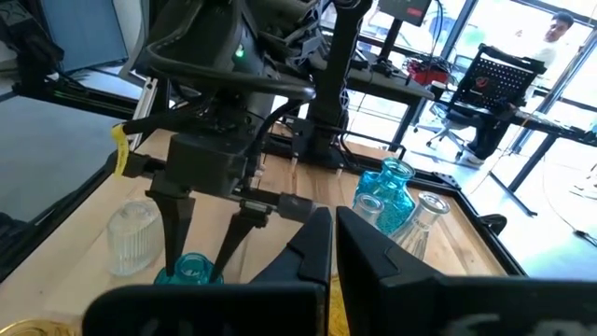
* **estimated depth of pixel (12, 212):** 1.3 m
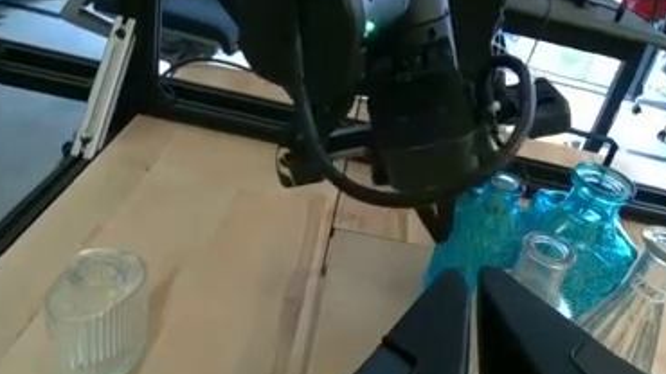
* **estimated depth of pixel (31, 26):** 3.0 m
